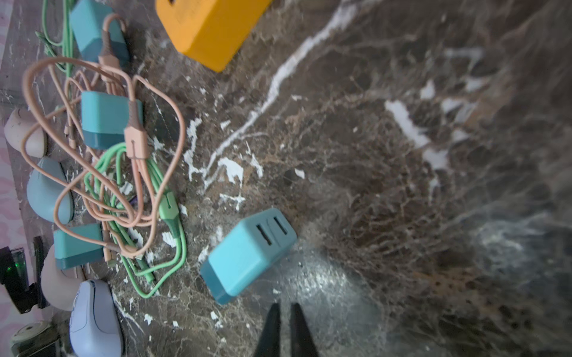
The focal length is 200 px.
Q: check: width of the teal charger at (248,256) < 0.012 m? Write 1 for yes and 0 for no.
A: 0
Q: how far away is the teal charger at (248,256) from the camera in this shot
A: In camera coordinates, the teal charger at (248,256) has a depth of 10.1 cm.
